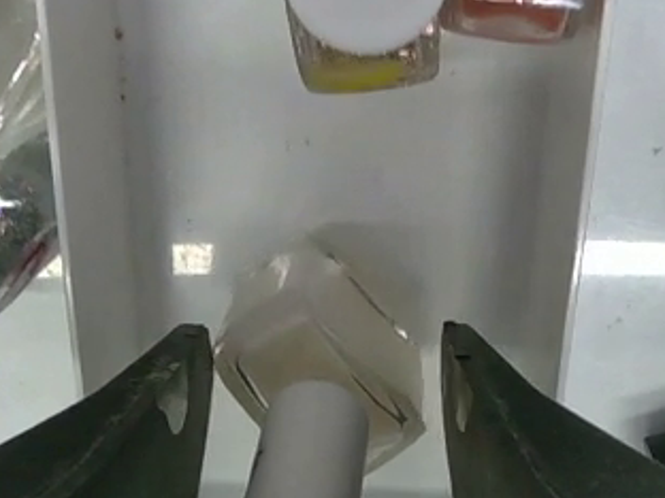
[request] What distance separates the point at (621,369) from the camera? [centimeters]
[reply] 16.9
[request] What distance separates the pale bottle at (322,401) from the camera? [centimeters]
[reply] 12.9
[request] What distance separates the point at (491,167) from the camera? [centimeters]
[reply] 15.5
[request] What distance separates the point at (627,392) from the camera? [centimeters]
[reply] 17.1
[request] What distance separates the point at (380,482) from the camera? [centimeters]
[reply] 18.3
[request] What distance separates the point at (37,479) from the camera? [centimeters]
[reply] 8.2
